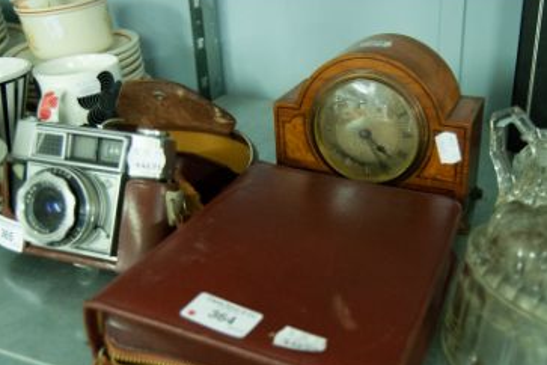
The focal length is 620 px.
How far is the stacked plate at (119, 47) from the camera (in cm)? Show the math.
Endpoints: (8, 55), (141, 40)
Actual span ≈ 20.4 cm
Apparent span = √((141 - 8)² + (55 - 40)²) = 134 px
Distance from the camera = focal length × actual span / apparent span = 620 × 20.4 / 134 = 94.4 cm
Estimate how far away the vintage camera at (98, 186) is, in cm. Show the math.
Endpoints: (12, 198), (184, 198)
Actual span ≈ 16.9 cm
Apparent span = 184 - 12 = 172 px
Distance from the camera = focal length × actual span / apparent span = 620 × 16.9 / 172 = 60.9 cm
